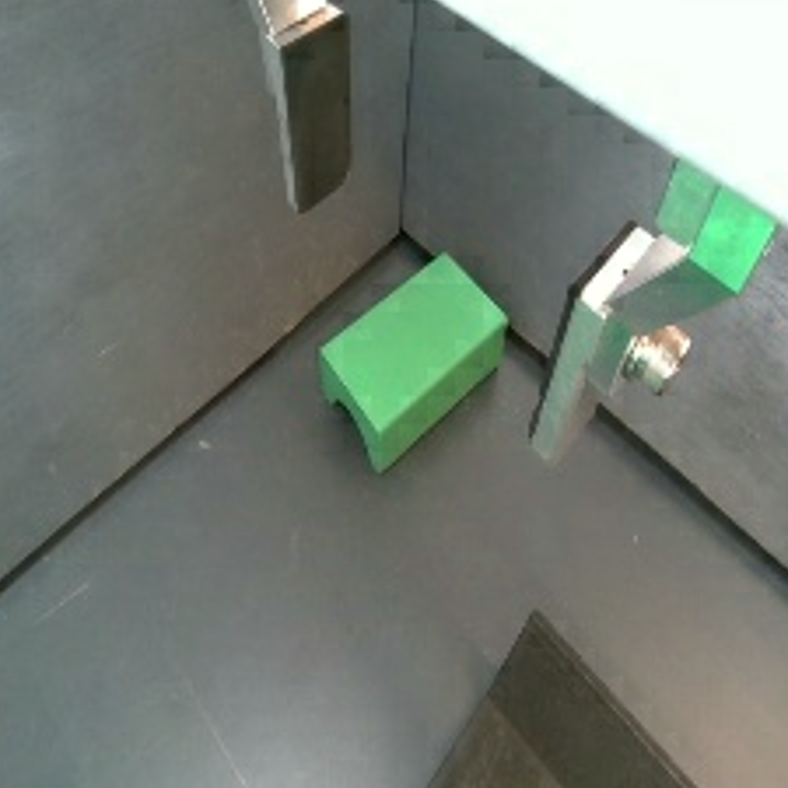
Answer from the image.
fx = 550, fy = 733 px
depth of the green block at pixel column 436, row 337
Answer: 325 mm
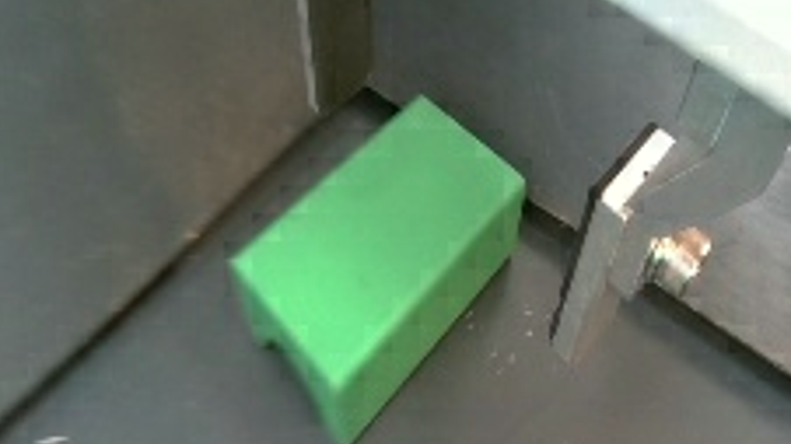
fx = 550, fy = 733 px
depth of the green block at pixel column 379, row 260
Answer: 196 mm
